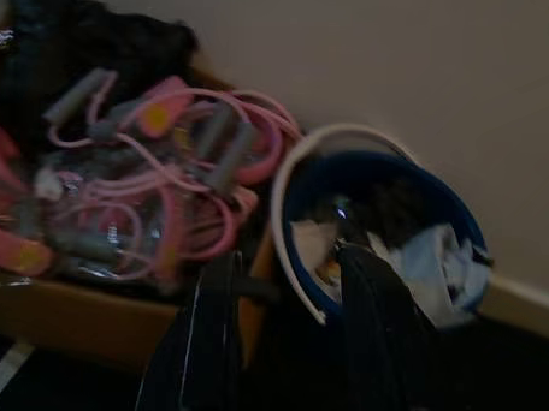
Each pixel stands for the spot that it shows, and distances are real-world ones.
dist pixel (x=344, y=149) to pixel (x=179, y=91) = 26.2 cm.
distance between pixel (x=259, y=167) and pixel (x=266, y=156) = 2.0 cm.
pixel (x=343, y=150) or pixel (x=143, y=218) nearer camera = Pixel (x=143, y=218).
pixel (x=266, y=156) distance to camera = 62.0 cm.
